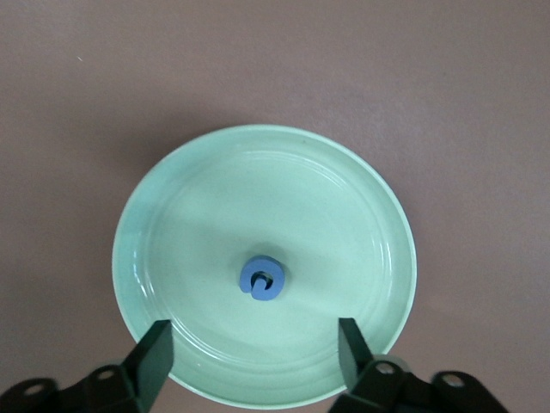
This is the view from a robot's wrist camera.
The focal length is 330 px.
[request] Determine whether the gripper is lined up with the mint green plate at (344, 224) to a tolerance of 4 centimeters.
[reply] no
[request] Would the hand remain short of the mint green plate at (344, 224) following a 16 centimeters forward move along its axis?
[reply] no
[request] The blue letter at (262, 278): how far in front of the fingers, along the direction the hand points? (in cm)
[reply] 6.7 centimeters
